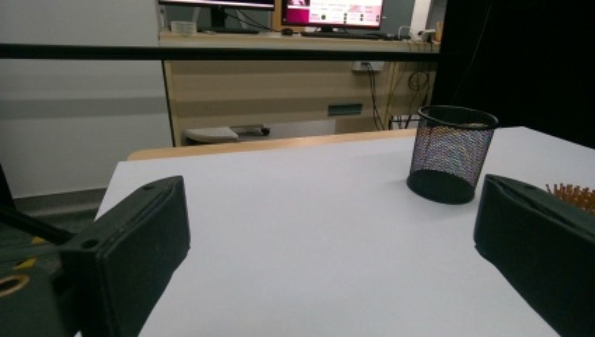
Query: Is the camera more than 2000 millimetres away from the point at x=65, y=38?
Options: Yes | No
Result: No
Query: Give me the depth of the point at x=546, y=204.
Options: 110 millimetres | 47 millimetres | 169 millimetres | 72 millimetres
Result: 72 millimetres
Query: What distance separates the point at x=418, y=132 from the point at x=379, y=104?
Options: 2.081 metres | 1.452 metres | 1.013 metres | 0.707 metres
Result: 1.452 metres
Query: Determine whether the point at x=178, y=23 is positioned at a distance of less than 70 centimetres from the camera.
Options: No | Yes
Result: No
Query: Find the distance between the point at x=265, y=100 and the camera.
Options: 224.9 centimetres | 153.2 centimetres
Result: 153.2 centimetres
